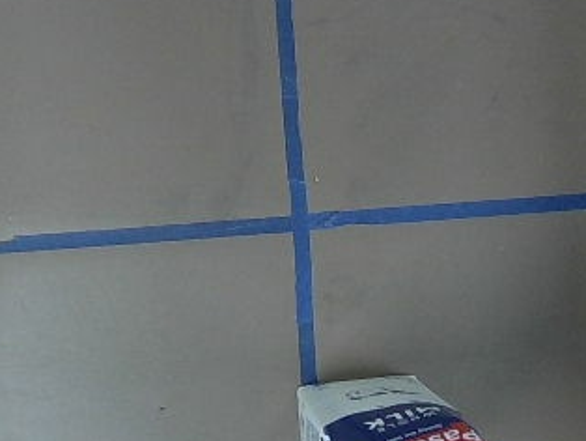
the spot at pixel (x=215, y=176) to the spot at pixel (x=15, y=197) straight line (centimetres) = 12.3
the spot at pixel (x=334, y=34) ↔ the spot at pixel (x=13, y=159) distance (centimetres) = 21.0
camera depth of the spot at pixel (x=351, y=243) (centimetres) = 54.3
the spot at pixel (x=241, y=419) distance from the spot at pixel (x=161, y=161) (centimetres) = 16.9
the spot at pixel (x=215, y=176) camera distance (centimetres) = 53.6
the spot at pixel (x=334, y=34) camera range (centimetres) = 54.0
